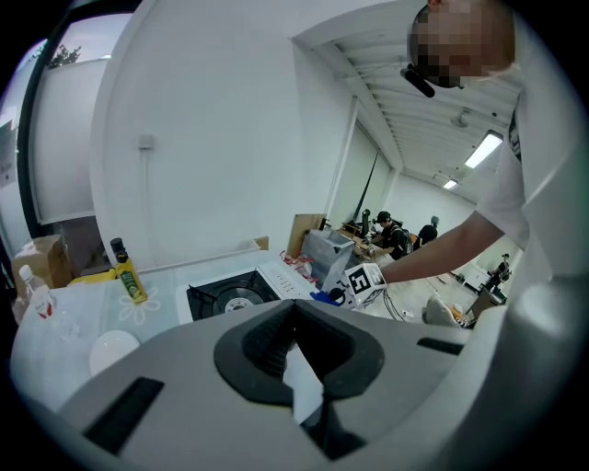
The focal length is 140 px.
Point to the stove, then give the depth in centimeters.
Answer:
(240, 295), 33.1 centimeters

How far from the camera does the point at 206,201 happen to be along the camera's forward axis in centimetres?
89.7

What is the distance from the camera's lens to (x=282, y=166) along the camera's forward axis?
1.180 meters

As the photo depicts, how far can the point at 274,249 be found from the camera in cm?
158.6

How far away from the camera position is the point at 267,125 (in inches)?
36.22

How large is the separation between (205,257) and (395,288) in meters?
3.001

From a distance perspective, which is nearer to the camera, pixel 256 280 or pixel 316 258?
pixel 256 280

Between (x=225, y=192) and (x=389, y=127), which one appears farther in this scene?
(x=389, y=127)

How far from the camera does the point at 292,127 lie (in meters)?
1.058

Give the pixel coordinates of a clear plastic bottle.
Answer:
(32, 293)

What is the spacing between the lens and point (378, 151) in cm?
277.7

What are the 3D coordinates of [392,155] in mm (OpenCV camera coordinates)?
(2697, -2133, 2978)

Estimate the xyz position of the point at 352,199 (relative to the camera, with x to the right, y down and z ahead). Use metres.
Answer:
(1.283, -0.738, 2.777)

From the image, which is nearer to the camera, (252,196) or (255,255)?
(255,255)

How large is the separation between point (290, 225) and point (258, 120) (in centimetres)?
108.9

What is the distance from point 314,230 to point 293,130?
1196 mm

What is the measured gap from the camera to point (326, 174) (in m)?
1.637

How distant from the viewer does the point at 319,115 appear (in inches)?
46.21

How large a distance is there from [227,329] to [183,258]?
3.973 ft
